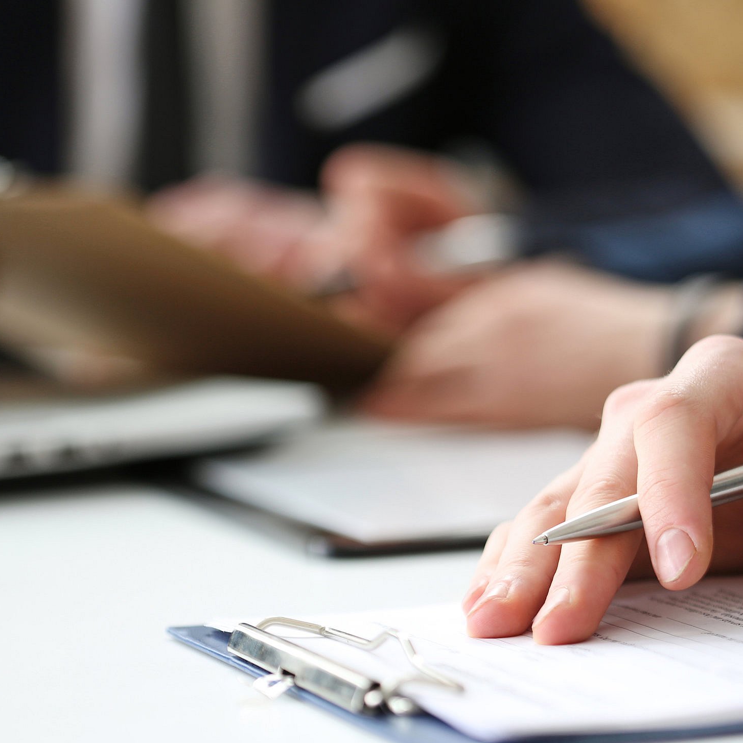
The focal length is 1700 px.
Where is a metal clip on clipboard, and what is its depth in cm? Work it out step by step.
Position in the image: (326, 670)
Edge pixels: (227, 646), (460, 691)
Apparent span = sqrt((460 - 227)^2 + (691 - 646)^2) = 237 px
Real span: about 6.5 cm
Distance = focal length * real span / apparent span = 1700 * 6.5 / 237 = 46.6 cm
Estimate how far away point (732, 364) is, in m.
0.533
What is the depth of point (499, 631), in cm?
50.0
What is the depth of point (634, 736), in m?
0.431
